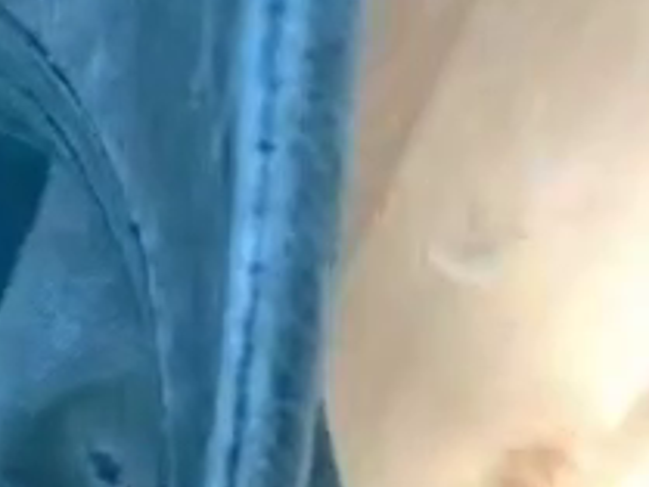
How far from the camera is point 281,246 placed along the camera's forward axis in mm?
75

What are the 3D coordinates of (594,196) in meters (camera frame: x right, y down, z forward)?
(0.035, -0.006, 0.149)

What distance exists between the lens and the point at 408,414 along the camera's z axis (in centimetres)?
17.6

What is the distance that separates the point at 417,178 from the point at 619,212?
2.7 centimetres

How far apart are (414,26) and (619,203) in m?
0.036

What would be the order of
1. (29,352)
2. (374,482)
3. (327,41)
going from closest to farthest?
(327,41) < (29,352) < (374,482)

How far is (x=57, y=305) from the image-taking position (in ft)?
0.468

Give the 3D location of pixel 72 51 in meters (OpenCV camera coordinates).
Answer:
(-0.032, -0.024, 0.126)

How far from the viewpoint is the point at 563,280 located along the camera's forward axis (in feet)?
0.511

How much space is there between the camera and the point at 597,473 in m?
0.171

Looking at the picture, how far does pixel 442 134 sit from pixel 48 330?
6.3cm

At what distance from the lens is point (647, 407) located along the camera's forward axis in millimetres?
162

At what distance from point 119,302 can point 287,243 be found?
7.0cm

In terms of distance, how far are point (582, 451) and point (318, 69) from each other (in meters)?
0.113

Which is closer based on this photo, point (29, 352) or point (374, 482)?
point (29, 352)

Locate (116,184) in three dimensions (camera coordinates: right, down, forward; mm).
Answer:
(-26, -8, 126)

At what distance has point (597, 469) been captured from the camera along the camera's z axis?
170 mm

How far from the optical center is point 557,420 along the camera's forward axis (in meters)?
0.168

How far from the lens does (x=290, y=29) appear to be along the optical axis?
7.3cm

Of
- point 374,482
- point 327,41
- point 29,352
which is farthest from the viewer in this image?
point 374,482

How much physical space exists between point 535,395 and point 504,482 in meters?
0.019

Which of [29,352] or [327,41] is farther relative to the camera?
[29,352]
